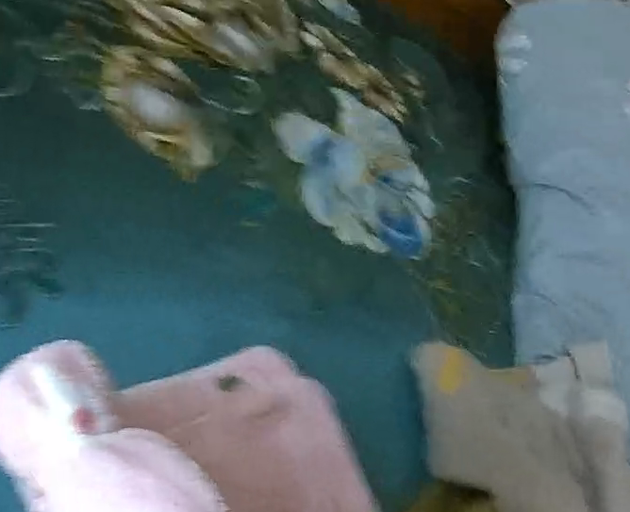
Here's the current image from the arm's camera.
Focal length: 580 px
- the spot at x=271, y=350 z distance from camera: 14 in
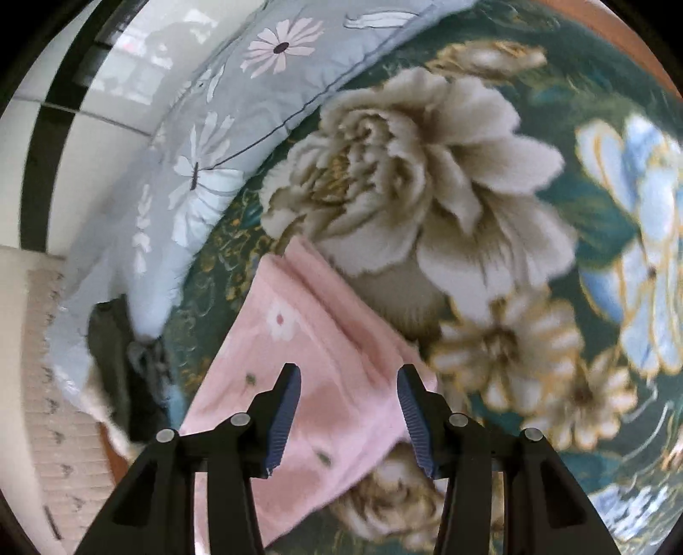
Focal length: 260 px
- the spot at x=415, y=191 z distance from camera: 5 in
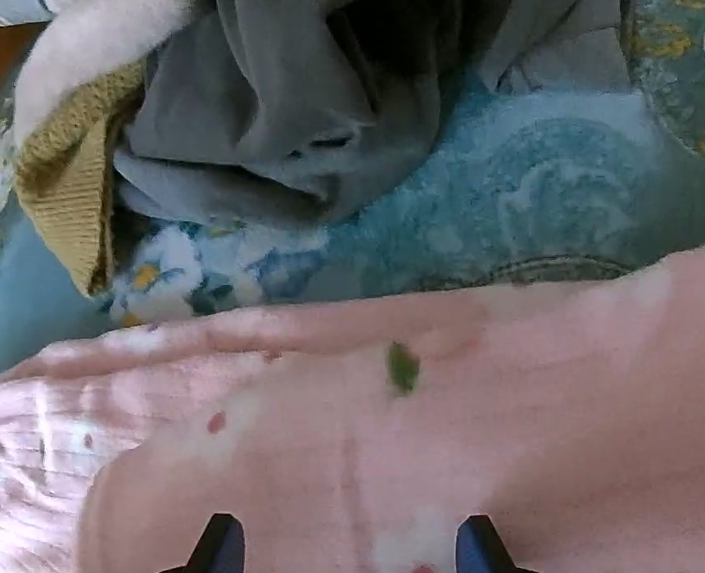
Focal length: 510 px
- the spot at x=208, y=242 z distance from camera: 11 in
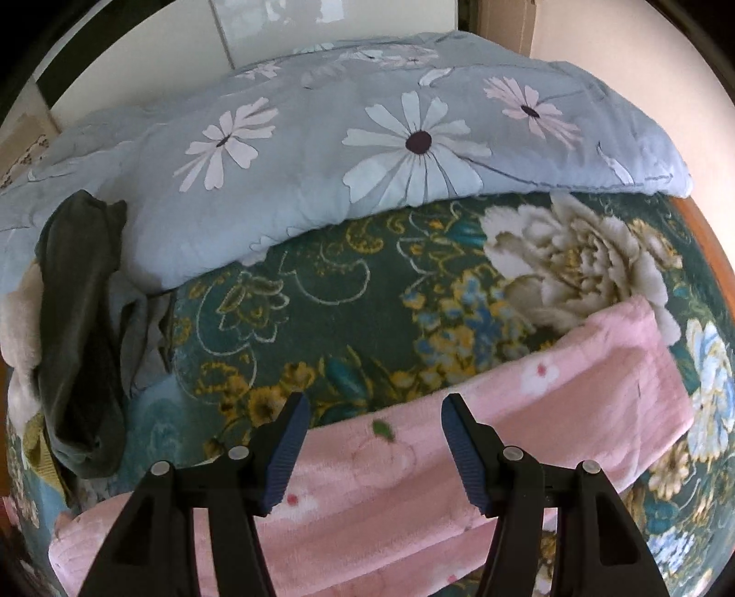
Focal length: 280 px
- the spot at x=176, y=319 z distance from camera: 11 in
